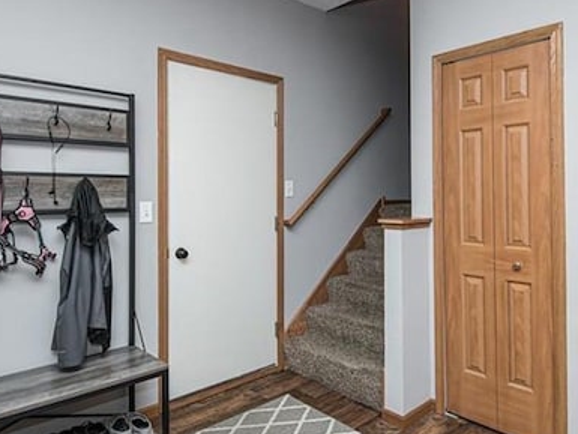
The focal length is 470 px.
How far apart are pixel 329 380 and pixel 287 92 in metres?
2.03

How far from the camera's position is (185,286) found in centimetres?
299

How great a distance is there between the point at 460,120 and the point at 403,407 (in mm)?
1608

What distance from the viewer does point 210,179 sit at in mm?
3076

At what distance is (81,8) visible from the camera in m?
2.51

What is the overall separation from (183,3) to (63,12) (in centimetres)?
73

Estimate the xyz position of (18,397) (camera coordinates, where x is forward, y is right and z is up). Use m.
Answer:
(2.05, -1.10, -0.73)

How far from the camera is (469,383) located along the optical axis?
2618 mm

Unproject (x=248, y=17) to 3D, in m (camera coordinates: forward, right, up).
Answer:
(3.21, -0.27, 1.37)

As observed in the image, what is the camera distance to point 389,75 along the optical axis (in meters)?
4.34

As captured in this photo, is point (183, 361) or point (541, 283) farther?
point (183, 361)

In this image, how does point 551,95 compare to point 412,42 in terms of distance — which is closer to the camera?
point 551,95

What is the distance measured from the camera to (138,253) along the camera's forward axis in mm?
2758

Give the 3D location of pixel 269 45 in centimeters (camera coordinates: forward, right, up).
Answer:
(334, -14, 122)

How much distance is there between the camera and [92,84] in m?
2.54

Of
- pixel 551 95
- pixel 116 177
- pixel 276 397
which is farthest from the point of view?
pixel 276 397

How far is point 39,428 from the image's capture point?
2450 mm

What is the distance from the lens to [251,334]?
3.33 metres

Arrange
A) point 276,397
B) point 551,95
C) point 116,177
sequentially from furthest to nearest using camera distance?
point 276,397, point 116,177, point 551,95

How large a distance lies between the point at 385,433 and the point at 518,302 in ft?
3.25

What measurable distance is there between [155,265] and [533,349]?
82.3 inches

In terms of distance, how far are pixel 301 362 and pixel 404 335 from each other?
101cm

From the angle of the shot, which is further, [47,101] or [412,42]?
[412,42]
